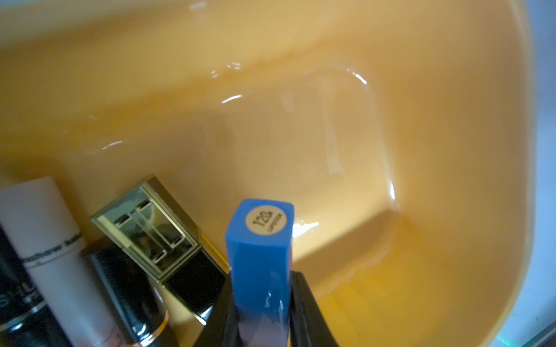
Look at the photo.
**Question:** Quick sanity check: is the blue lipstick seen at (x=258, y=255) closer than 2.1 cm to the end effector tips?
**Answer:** no

